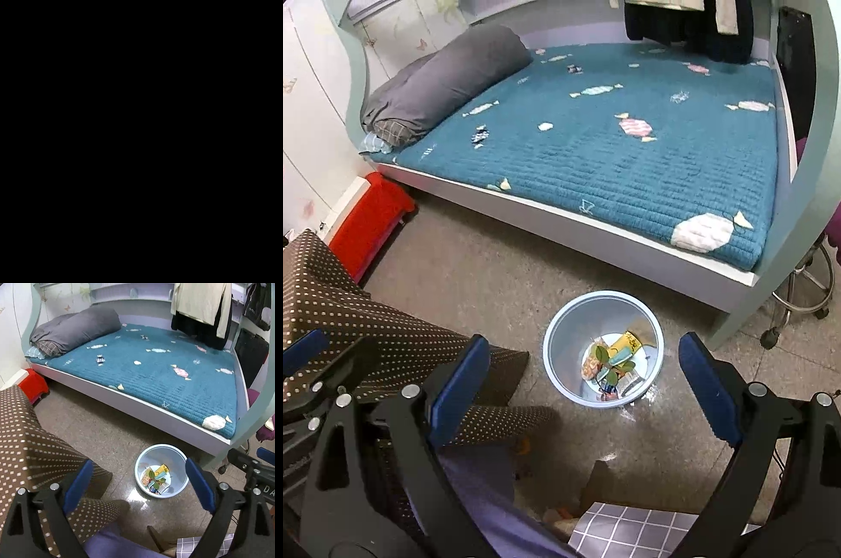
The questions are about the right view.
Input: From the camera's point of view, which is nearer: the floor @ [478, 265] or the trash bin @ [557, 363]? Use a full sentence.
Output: Of the floor @ [478, 265] and the trash bin @ [557, 363], the shallower in depth is the trash bin.
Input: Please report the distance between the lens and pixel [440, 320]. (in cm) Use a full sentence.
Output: Relative to the camera, pixel [440, 320] sits at a depth of 100.2 cm.
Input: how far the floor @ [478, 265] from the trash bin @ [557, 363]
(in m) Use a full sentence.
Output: A straight line from the floor @ [478, 265] to the trash bin @ [557, 363] would be 0.641 m long.
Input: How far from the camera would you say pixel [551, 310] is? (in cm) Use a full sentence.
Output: Pixel [551, 310] appears at a camera distance of 88.8 cm.
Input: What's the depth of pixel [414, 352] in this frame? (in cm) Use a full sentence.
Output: The camera sees pixel [414, 352] at a depth of 36.3 cm.
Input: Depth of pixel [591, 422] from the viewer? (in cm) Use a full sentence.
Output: From the viewpoint of this photo, pixel [591, 422] is 68.7 cm away.
